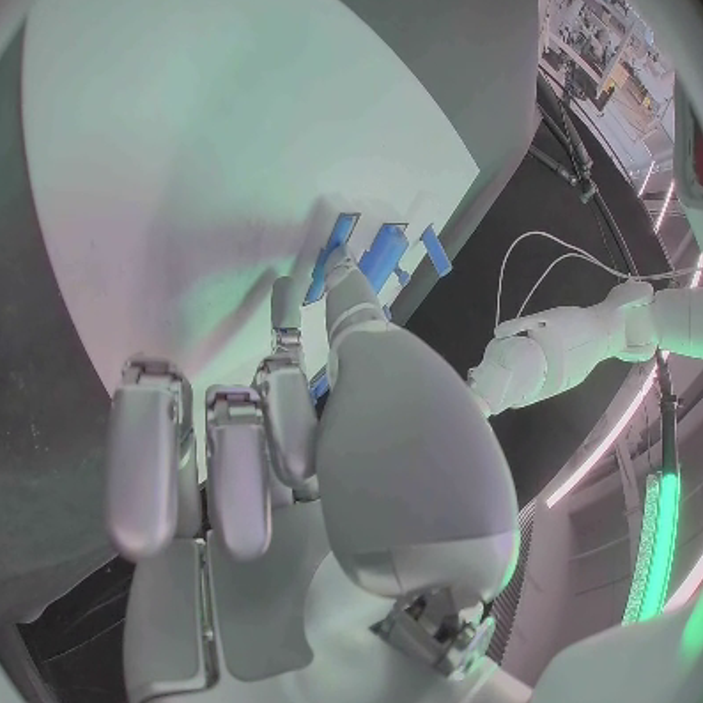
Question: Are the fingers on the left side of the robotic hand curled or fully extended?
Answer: The fingers on the left side of the hand are curled.

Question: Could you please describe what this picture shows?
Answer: The picture shows a close view of a grey robotic hand near several small blue pieces on a pale surface, with a white robotic arm and glowing light strips to the right.

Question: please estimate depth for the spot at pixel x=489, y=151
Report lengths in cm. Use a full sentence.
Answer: Seen from the camera, the spot at pixel x=489, y=151 lies at a depth of 24.8 cm.

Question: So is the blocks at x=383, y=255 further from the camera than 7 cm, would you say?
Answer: Yes.

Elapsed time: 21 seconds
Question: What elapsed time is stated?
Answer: 21 seconds

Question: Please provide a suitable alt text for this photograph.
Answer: A grey robotic hand reaches towards small blue objects on a pale surface.

